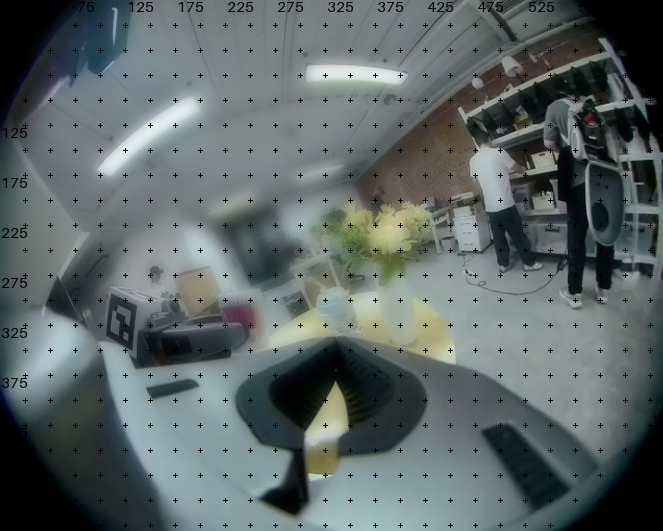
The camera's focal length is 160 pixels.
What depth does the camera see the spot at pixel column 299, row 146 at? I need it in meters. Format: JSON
{"value_m": 2.71}
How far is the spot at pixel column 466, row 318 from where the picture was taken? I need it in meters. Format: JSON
{"value_m": 1.07}
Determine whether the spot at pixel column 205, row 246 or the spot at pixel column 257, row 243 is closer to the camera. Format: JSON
{"value": "spot at pixel column 205, row 246"}
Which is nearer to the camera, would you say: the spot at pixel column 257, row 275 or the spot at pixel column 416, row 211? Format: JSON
{"value": "spot at pixel column 416, row 211"}
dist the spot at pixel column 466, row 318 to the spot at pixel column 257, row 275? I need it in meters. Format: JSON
{"value_m": 4.99}
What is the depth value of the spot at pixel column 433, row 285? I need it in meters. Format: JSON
{"value_m": 1.77}
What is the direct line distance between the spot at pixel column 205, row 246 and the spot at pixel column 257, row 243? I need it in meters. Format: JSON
{"value_m": 1.55}
